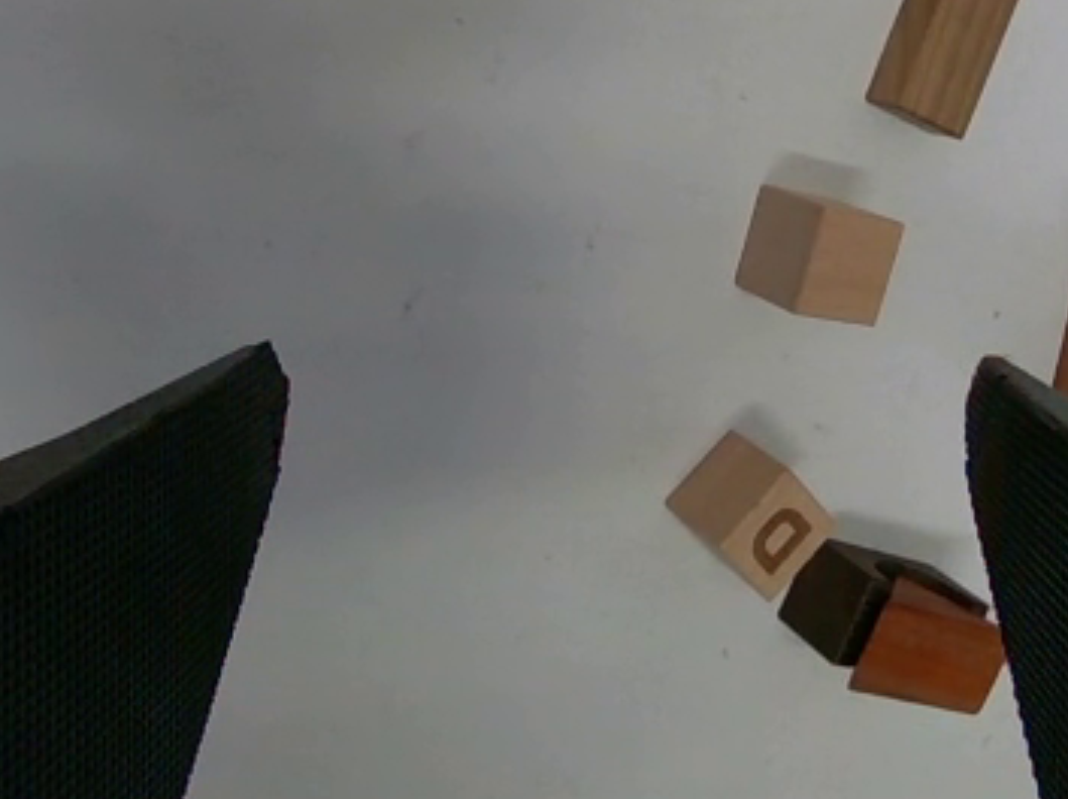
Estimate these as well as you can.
The plain tan cube at <821, 258>: how wide?
40 mm
